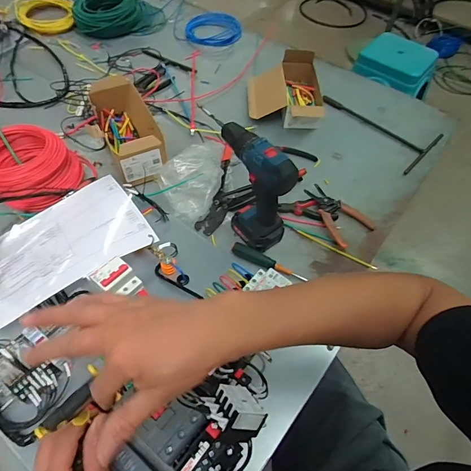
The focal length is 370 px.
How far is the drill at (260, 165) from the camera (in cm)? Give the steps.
Opposite edges: (234, 122), (264, 251)
Real size parallel to the image plane ≈ 24.0 cm
Size in pixels = √((264 - 234)² + (251 - 122)²) = 132 px
Depth = focal length × real size / size in pixels = 370 × 24.0 / 132 = 67.3 cm
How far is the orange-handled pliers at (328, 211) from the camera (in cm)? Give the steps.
Opposite edges: (305, 190), (344, 249)
Real size parallel to the image plane ≈ 14.6 cm
Size in pixels = √((344 - 305)² + (249 - 190)²) = 71 px
Depth = focal length × real size / size in pixels = 370 × 14.6 / 71 = 76.1 cm
